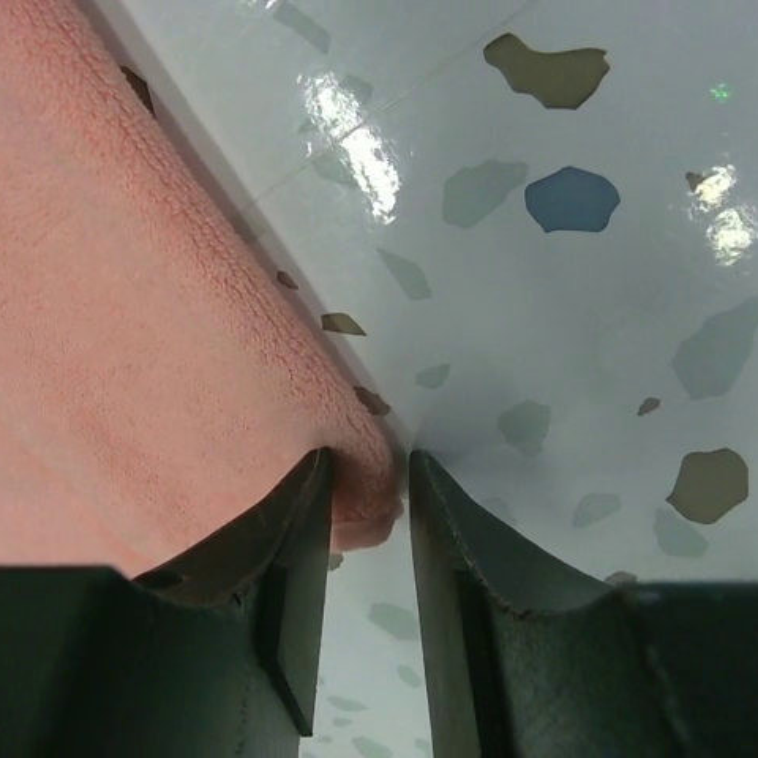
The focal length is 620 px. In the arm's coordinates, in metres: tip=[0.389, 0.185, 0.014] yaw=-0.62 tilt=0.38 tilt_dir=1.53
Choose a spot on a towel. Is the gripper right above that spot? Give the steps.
Towel: at (89, 379)
Spot straight below the gripper: (368, 463)
Offset right in the image ≈ -0.068 m
Offset up in the image ≈ 0.016 m
Image right, in the arm's axes = (cos(yaw), sin(yaw)) = (cos(-0.62), sin(-0.62)) = (0.814, -0.581)
Image up, in the arm's axes = (-sin(yaw), cos(yaw)) = (0.581, 0.814)
Move = offset right × image right + offset up × image up = -0.068 × (0.814, -0.581) + 0.016 × (0.581, 0.814) = (-0.046, 0.053) m
Target = tip + move = (0.389, 0.185) + (-0.046, 0.053) = (0.343, 0.238) m
Distance to move = √((-0.046)² + 0.053²) = 0.070 m
Lined up (within 0.02 m)? 0.070 ≥ 0.02, so no
